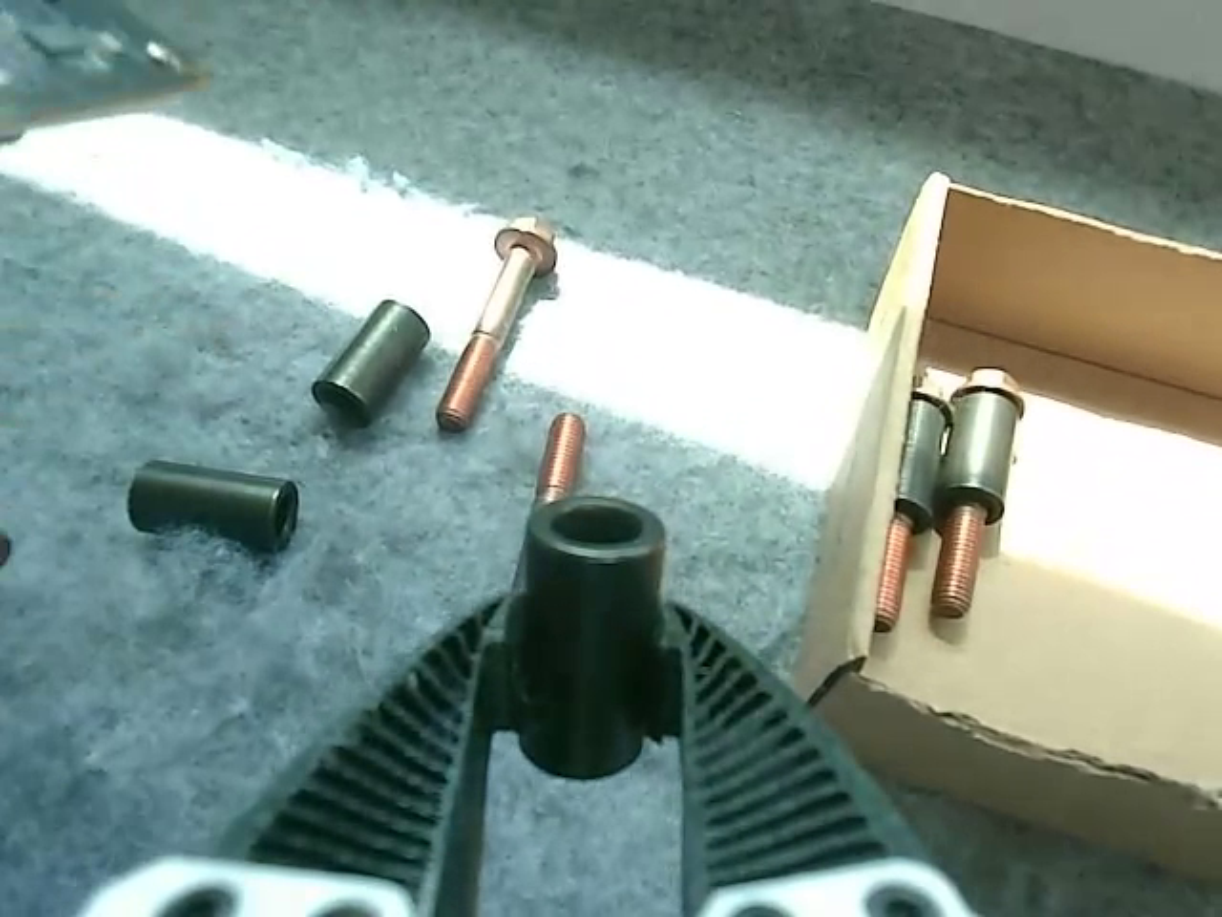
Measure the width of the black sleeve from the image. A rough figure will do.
2 cm
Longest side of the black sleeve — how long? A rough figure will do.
4 cm
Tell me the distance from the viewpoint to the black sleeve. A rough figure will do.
11 cm
